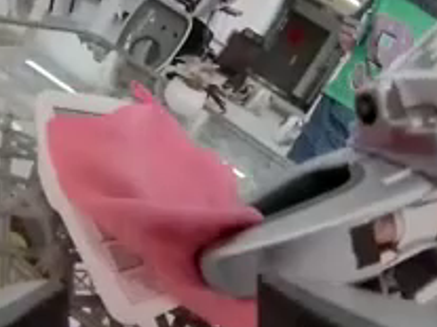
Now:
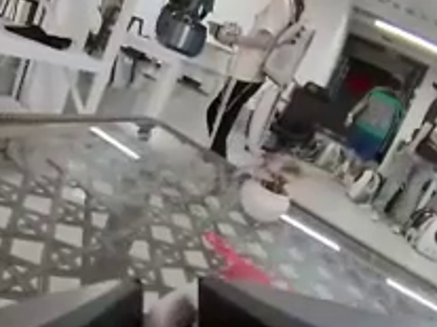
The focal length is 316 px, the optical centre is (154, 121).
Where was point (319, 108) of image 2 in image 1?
[254, 55]
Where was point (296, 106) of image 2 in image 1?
[232, 50]
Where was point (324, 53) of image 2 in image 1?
[265, 2]
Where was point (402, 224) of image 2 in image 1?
hidden
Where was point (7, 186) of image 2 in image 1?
out of view
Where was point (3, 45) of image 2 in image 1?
out of view
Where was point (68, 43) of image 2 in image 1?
out of view
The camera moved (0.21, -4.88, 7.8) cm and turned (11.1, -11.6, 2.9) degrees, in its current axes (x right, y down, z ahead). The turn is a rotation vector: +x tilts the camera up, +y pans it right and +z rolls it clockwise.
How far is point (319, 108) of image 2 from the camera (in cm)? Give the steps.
Match in image 1: (254, 55)
Lens distortion: too large to triangulate
Depth ≈ 362.6 cm
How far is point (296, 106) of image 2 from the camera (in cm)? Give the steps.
Match in image 1: (232, 50)
Lens distortion: too large to triangulate
Depth ≈ 369.7 cm
